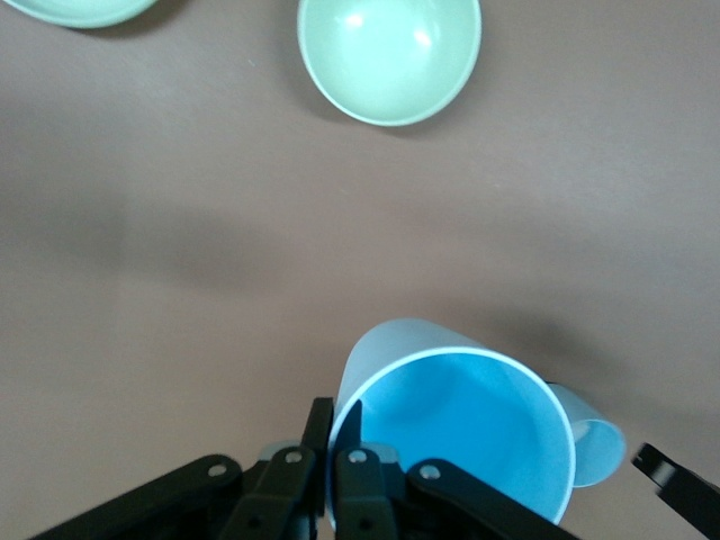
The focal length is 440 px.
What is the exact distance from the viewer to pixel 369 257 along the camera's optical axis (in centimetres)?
42.9

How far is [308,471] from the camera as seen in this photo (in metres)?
0.11

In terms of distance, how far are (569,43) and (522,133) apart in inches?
3.28

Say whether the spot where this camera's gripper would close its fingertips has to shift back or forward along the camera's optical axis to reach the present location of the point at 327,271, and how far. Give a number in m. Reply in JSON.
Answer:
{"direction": "forward", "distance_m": 0.267}

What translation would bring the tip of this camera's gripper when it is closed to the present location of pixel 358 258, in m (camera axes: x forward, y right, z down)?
(0.264, 0.005, -0.079)

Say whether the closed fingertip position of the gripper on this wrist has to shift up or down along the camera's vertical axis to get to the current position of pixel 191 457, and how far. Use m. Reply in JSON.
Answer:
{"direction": "down", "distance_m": 0.144}

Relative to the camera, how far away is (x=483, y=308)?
1.474 ft

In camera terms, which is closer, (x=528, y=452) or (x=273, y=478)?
(x=273, y=478)

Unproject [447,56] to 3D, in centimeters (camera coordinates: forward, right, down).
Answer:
(34.8, 6.7, -17.5)

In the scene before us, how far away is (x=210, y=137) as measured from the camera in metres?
0.39

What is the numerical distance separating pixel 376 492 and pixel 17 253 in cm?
46.7

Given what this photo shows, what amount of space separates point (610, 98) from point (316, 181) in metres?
0.28

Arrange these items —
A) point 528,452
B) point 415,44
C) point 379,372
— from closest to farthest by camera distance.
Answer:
point 379,372 → point 528,452 → point 415,44

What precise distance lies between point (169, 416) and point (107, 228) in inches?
8.27

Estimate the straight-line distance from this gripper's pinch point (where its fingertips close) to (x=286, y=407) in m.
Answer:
0.33

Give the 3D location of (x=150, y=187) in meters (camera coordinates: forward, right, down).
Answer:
(0.402, -0.198, -0.081)

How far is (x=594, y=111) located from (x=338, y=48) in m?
0.24

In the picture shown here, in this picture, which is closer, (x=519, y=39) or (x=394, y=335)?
(x=394, y=335)

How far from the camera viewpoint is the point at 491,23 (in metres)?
0.37

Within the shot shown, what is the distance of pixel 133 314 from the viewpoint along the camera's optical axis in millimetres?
437

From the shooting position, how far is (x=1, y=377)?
1.482 ft

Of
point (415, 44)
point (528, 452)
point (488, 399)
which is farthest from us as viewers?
point (415, 44)

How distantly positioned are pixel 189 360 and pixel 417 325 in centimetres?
33.9

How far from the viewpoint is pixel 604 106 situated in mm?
396

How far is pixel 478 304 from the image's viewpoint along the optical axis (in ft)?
1.47

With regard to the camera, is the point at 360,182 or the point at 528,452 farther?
the point at 360,182

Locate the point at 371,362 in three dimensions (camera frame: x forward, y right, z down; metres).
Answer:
(0.148, 0.003, 0.030)
